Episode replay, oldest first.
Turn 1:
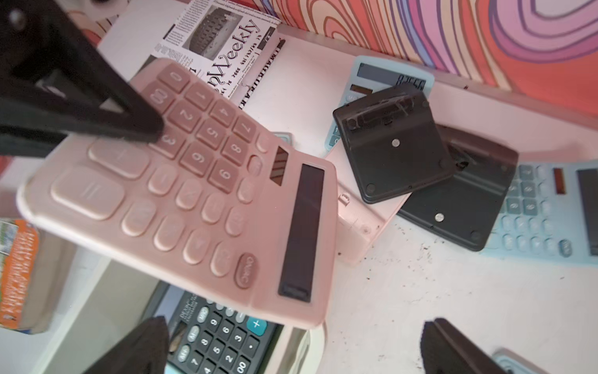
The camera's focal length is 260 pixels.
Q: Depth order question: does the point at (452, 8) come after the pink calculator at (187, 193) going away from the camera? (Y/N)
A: Y.
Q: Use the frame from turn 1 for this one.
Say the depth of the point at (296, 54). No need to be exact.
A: 47 centimetres.
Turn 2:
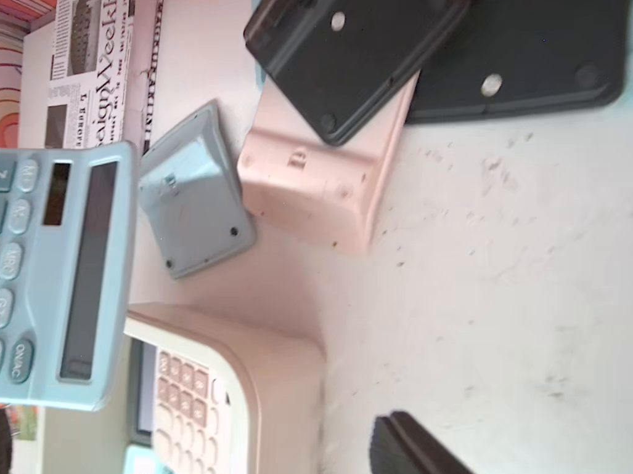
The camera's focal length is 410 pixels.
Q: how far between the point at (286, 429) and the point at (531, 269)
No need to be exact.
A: 18 centimetres.
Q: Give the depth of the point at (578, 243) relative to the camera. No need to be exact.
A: 30 centimetres.
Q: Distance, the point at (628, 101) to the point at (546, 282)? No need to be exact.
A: 10 centimetres.
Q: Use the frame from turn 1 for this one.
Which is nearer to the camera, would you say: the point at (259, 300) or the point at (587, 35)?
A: The point at (259, 300).
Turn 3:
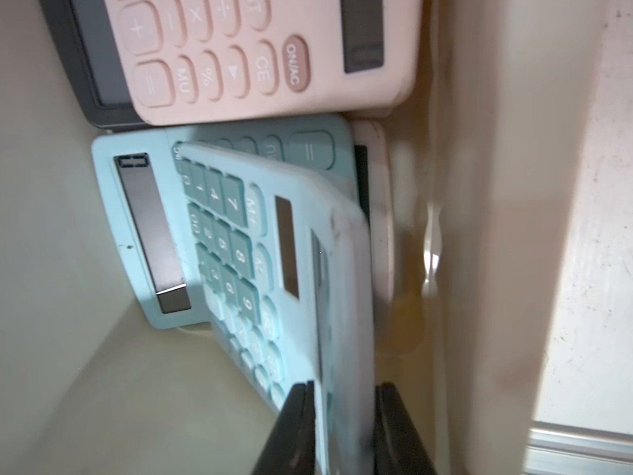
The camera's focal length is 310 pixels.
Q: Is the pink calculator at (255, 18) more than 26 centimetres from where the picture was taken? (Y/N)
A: N.
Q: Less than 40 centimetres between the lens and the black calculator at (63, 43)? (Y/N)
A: Y.
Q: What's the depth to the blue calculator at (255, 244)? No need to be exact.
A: 13 centimetres.
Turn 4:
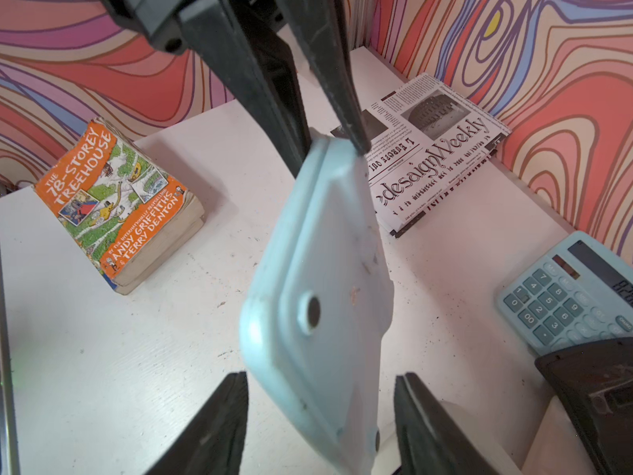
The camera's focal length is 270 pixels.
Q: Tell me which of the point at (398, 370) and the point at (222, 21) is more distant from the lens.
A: The point at (398, 370).
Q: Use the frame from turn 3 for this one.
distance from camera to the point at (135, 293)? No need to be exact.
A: 21 centimetres.
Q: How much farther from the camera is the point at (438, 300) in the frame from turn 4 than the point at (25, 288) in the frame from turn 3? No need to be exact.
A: 17 centimetres.
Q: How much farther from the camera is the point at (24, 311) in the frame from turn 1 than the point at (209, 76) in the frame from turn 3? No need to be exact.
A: 21 centimetres.
